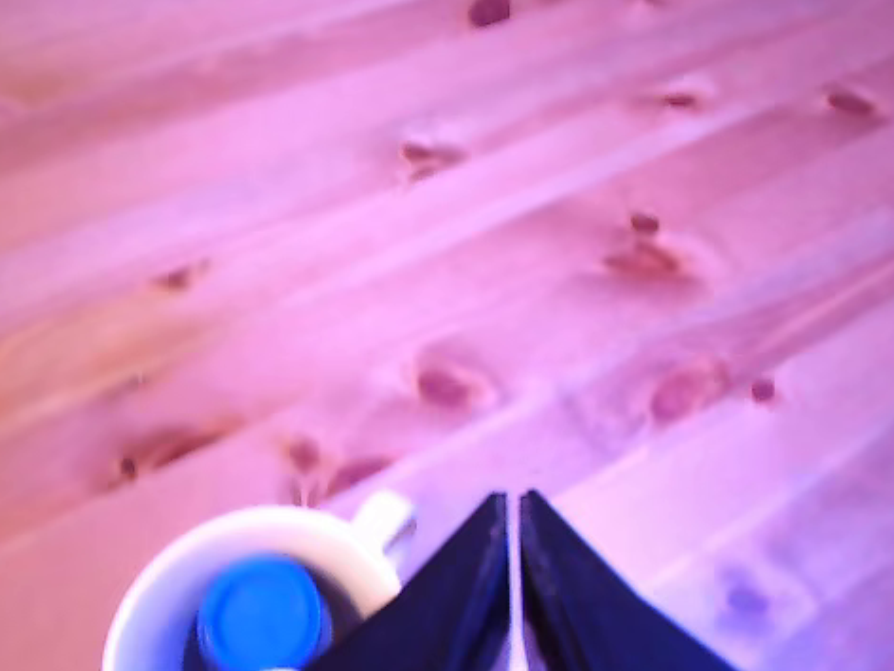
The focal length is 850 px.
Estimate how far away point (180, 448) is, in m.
0.36
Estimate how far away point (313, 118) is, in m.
0.48
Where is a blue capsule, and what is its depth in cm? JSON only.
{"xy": [258, 616], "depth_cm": 25.7}
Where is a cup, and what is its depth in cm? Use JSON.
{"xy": [178, 563], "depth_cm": 25.2}
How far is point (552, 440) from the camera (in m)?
0.38
